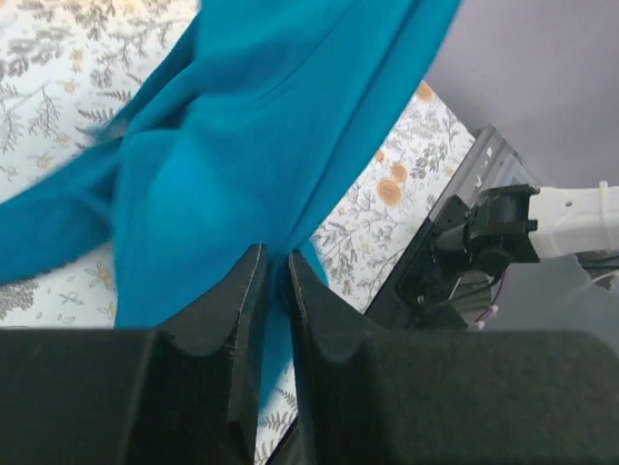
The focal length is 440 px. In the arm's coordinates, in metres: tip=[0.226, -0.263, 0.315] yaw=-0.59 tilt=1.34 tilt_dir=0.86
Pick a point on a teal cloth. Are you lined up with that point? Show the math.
Teal cloth: at (288, 22)
Where the gripper would land, going straight down: (129, 346)
Offset right in the picture ≈ -0.001 m
Offset up in the picture ≈ 0.098 m
Picture right, in the arm's axes = (cos(yaw), sin(yaw)) = (cos(-0.59), sin(-0.59)) = (0.831, -0.556)
Picture up, in the arm's axes = (-sin(yaw), cos(yaw)) = (0.556, 0.831)
Move = offset right · picture right + offset up · picture up = -0.001 · (0.831, -0.556) + 0.098 · (0.556, 0.831) = (0.054, 0.082) m
New position = tip + move = (0.226, -0.263) + (0.054, 0.082) = (0.280, -0.181) m
Length of the move = √(0.054² + 0.082²) = 0.098 m
Lined up (within 0.02 m)? 0.098 ≥ 0.02, so no
